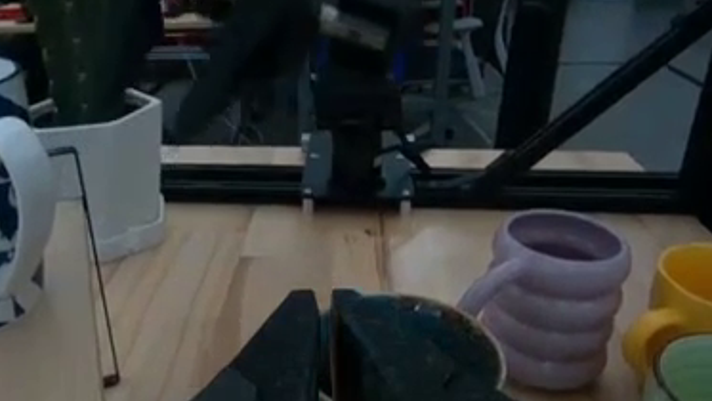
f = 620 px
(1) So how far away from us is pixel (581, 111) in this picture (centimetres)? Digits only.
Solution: 65.6
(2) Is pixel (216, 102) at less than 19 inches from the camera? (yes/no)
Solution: yes
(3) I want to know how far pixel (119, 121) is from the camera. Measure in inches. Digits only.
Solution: 21.1
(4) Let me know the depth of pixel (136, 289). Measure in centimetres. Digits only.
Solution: 53.9
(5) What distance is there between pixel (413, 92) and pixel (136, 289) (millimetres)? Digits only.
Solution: 2486
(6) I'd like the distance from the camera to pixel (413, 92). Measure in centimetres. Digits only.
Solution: 291.6
